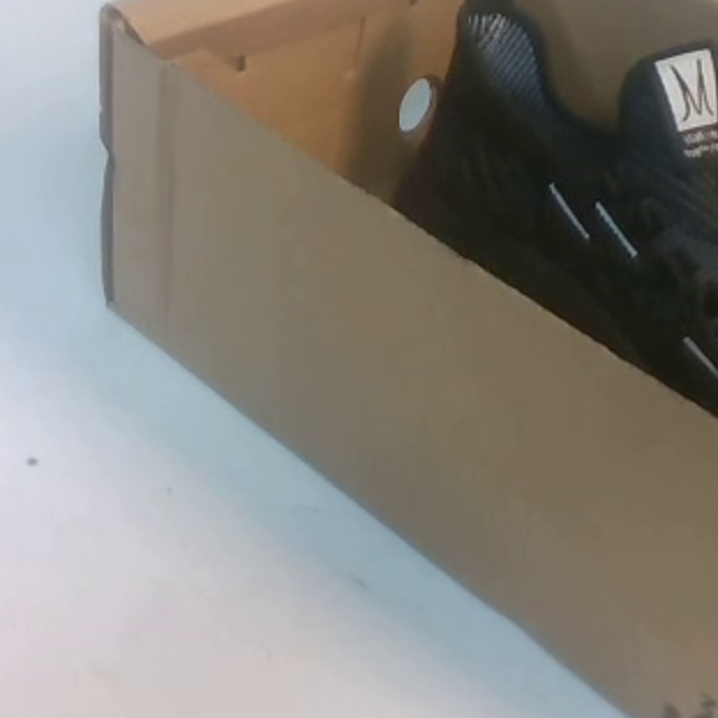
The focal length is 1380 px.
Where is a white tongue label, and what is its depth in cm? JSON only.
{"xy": [686, 77], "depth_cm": 50.5}
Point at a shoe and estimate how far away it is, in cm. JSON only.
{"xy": [640, 232], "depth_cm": 50.3}
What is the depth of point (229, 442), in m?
0.489
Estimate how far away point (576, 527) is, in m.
0.400
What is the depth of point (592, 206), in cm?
51.2
